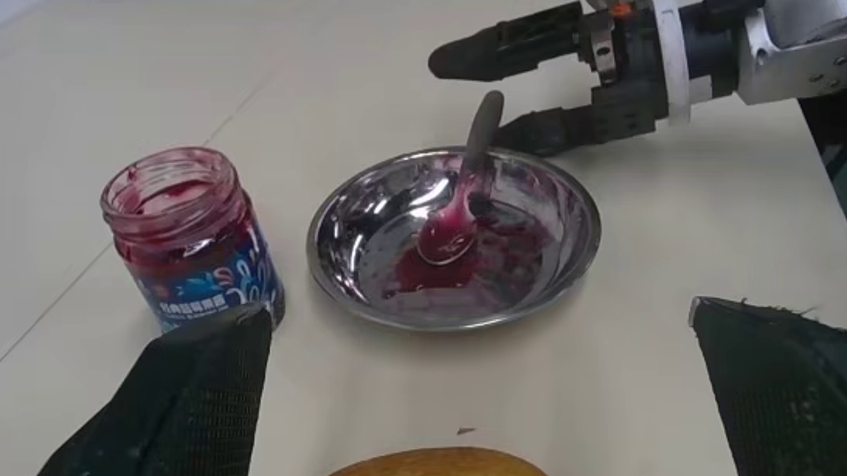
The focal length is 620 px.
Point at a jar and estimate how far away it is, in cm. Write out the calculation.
Position in the image: (177, 208)
Opposite edges: (130, 271), (257, 224)
Span in the image = √((257 − 130)² + (271 − 224)²) = 135 px
Physical span ≈ 5.2 cm
Depth = focal length × physical span ÷ span in the image = 620 × 5.2 ÷ 135 = 23.9 cm
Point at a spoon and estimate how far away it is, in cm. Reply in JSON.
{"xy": [445, 236], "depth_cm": 31.3}
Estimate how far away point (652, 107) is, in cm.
30.4
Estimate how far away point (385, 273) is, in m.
0.305
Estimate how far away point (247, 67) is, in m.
0.525
